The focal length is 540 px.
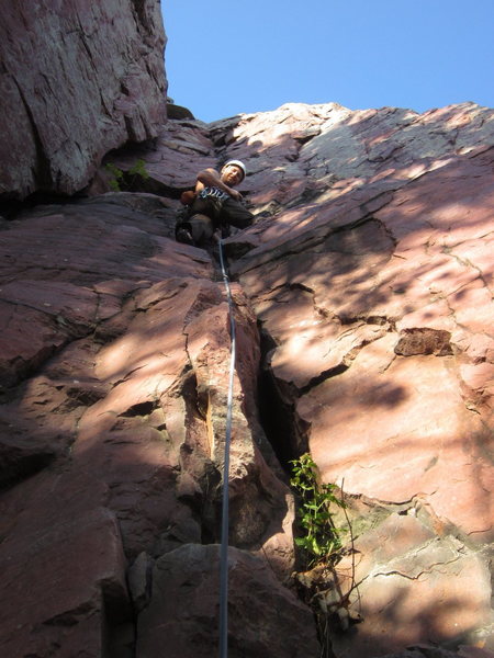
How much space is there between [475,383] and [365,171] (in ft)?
17.2

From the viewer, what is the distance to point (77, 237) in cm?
475

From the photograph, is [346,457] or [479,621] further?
[346,457]

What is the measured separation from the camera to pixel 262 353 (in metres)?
3.44

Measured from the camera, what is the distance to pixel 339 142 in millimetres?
8812

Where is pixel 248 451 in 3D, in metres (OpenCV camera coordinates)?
(0.01, 0.50, 2.23)

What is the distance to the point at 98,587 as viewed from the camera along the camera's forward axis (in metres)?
1.50

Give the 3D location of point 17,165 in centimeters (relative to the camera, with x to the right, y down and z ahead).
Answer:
(-218, -156, 516)

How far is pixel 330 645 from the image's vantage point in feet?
5.92

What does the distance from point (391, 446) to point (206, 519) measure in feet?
2.94

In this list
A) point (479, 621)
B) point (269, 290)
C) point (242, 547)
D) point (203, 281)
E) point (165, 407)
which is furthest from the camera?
point (269, 290)

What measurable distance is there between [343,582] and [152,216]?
204 inches

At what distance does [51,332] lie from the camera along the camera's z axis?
2982 millimetres

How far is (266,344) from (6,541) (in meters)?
2.05

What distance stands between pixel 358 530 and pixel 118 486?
960 millimetres

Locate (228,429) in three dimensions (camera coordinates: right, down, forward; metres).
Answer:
(-0.07, 0.40, 2.17)

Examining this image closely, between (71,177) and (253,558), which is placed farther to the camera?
(71,177)

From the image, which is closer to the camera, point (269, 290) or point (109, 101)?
point (269, 290)

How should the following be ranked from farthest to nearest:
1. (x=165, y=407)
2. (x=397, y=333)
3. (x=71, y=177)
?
(x=71, y=177), (x=397, y=333), (x=165, y=407)

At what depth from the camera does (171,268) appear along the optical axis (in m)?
4.59

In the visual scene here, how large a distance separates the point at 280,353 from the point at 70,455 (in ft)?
4.94

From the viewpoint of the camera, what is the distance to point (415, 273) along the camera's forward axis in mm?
3506

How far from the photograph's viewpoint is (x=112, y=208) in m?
6.05
